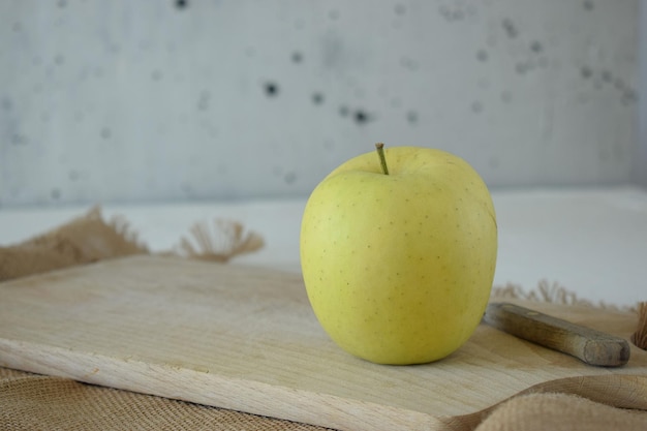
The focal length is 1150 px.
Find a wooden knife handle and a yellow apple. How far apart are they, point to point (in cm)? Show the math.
Wooden knife handle: pixel (559, 335), depth ≈ 45.8 cm
Yellow apple: pixel (399, 253), depth ≈ 44.0 cm
Gap across the image ≈ 7.3 cm
Depth gap = 45.8 − 44.0 = 1.8 cm
Total distance = √(gap across the image² + depth gap²) = √(7.3² + 1.8²) = 7.5 cm
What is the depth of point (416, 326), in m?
0.448
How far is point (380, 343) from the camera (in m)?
0.451
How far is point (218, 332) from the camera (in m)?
0.505
